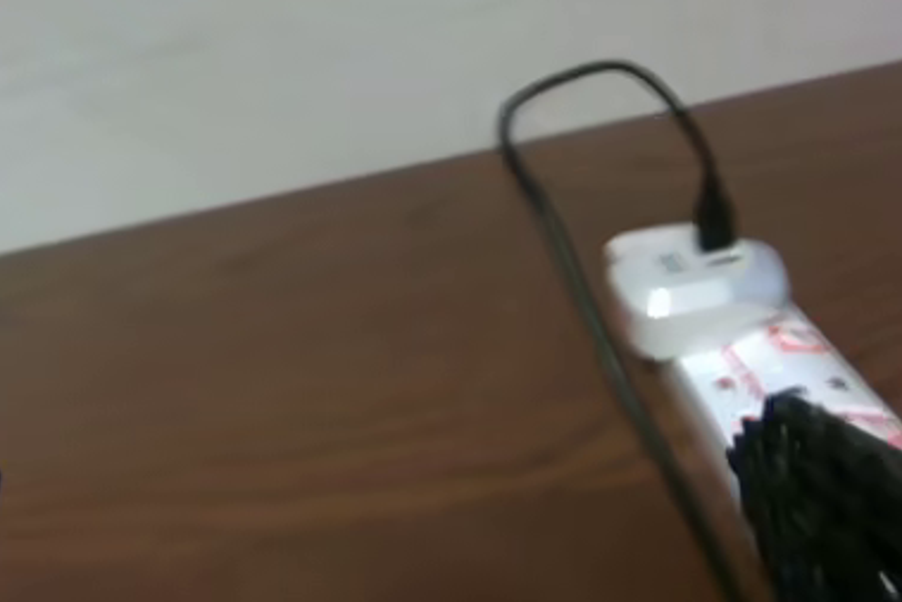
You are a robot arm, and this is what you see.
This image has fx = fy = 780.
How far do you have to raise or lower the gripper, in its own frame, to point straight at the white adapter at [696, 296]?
102 mm down
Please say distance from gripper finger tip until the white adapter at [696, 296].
approx. 276 mm
